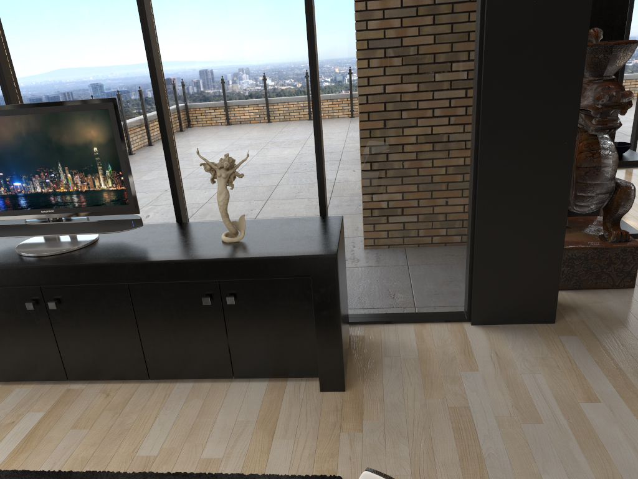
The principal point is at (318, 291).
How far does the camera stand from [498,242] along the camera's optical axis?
10.2 ft

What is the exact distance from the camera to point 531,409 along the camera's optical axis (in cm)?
254

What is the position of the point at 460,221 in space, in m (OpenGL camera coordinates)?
(0.81, 0.41, -3.17)

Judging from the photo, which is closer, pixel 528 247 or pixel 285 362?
pixel 285 362

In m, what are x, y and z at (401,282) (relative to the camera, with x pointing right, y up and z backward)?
(0.50, 0.06, -3.36)

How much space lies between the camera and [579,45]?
267cm

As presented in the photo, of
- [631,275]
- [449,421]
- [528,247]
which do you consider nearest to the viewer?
[449,421]

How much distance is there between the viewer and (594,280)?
3.63m

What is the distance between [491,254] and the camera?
3.13 m

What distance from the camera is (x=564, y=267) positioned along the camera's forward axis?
11.8ft

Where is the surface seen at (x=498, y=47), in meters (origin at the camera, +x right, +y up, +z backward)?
(0.88, 1.20, -2.70)

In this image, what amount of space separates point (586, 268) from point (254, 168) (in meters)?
2.24

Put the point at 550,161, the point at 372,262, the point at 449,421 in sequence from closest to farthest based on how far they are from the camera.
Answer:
1. the point at 449,421
2. the point at 550,161
3. the point at 372,262

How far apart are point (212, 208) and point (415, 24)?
58.8 inches

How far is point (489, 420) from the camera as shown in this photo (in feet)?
8.19

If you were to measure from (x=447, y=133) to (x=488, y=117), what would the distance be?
231 millimetres

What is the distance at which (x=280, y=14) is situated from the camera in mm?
2814

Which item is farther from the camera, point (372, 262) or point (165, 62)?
point (372, 262)

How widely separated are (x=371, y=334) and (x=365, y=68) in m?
1.49

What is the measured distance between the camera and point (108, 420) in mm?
2695

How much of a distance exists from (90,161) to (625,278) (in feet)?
10.9

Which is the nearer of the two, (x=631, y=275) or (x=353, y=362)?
(x=353, y=362)

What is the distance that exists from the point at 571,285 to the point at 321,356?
1952 mm
